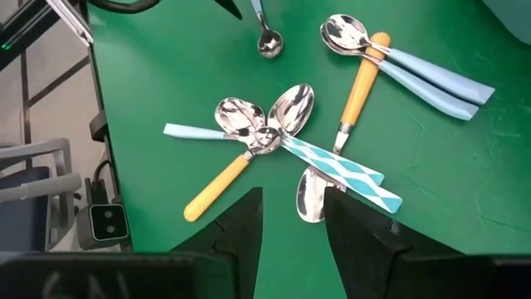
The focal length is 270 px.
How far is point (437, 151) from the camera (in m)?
0.223
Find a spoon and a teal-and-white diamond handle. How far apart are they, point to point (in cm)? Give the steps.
Spoon: pixel (345, 29), depth ≈ 25.7 cm
Teal-and-white diamond handle: pixel (338, 167), depth ≈ 23.7 cm
Gap in the image plane ≈ 13.2 cm
Depth gap = 25.7 - 23.7 = 2.0 cm
Total distance = √(gap in the image plane² + depth gap²) = √(13.2² + 2.0²) = 13.4 cm
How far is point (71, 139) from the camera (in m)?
1.771
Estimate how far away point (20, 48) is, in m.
0.529
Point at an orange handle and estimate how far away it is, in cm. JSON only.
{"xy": [367, 71], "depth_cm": 24.9}
